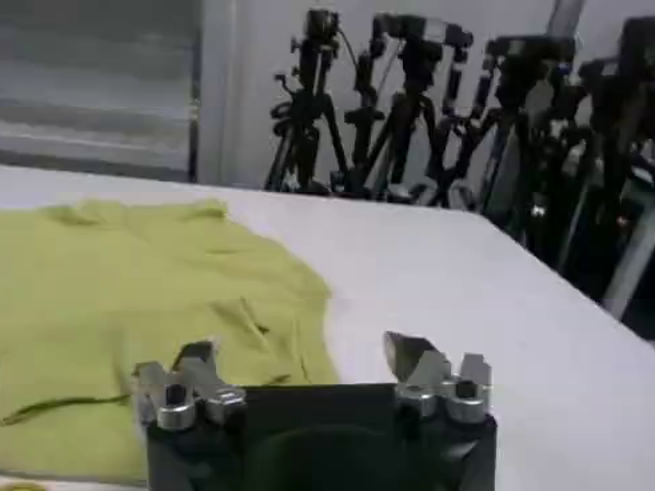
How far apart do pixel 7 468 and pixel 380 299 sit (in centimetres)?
26.5

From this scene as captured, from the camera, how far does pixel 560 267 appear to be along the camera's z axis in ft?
3.96

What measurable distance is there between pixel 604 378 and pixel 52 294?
1.266 ft

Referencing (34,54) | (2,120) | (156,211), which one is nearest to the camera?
(156,211)

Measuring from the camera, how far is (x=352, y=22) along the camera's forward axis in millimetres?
1431

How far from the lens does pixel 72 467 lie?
0.18m

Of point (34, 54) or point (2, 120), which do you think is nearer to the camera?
point (2, 120)

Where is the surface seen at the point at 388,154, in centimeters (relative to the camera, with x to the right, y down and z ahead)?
(15.5, -23.4, 115.4)

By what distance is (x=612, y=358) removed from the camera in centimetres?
33.7

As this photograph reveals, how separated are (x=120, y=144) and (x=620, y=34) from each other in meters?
1.65

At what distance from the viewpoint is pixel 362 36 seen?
1449mm

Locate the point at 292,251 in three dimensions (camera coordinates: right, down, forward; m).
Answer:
(-0.034, 0.006, 0.423)

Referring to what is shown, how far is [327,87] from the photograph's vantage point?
4.792 feet

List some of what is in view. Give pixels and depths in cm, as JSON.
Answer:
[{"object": "cloth", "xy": [64, 320], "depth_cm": 26.8}]

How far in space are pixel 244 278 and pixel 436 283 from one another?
0.17 metres

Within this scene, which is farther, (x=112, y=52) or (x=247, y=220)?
(x=112, y=52)

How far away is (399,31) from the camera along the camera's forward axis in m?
1.07

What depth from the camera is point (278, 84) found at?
1.42 metres
